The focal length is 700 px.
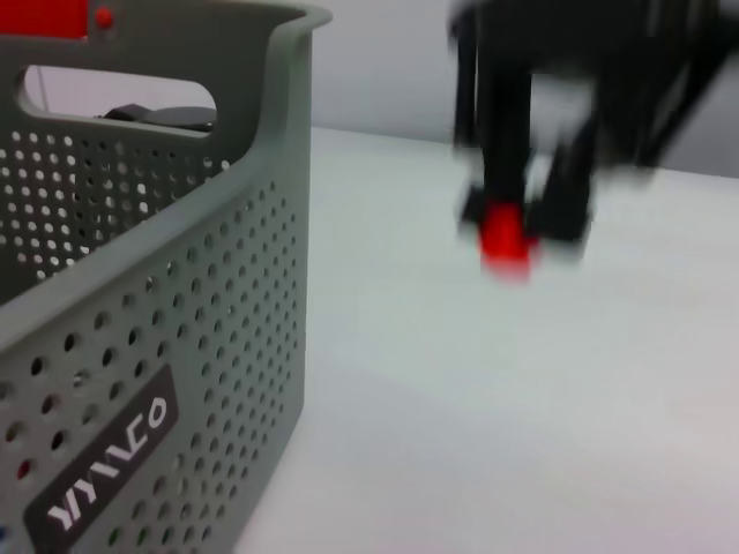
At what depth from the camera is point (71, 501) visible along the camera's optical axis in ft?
0.54

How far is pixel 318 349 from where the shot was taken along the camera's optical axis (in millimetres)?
415

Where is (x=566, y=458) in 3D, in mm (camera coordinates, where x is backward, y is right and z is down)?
(-337, 97, 84)

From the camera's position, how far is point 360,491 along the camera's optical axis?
0.31 m

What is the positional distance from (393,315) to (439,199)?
217 mm

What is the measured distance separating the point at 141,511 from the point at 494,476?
179 millimetres

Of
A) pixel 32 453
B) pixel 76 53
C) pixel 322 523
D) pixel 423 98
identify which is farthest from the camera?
pixel 423 98

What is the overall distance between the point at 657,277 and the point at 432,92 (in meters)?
0.38

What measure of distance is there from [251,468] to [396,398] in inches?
4.68

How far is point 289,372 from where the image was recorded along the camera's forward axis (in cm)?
30.3

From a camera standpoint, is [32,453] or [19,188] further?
[19,188]

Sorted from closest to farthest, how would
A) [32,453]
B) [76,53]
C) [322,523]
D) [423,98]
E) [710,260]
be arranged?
1. [32,453]
2. [322,523]
3. [76,53]
4. [710,260]
5. [423,98]

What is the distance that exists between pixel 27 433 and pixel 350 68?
711 mm

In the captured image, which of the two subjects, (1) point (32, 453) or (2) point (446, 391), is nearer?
(1) point (32, 453)

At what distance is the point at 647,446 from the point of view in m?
0.35

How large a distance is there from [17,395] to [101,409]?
0.03m

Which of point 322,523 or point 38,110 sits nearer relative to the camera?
point 322,523

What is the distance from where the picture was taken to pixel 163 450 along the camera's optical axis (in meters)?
0.20

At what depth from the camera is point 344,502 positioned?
0.31 meters

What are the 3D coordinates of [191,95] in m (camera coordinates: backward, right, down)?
(-0.649, -0.156, -0.171)

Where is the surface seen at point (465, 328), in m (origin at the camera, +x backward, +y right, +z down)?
(-0.440, 0.065, 0.029)

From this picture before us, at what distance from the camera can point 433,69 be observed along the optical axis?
783 millimetres

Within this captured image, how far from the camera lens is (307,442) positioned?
341mm
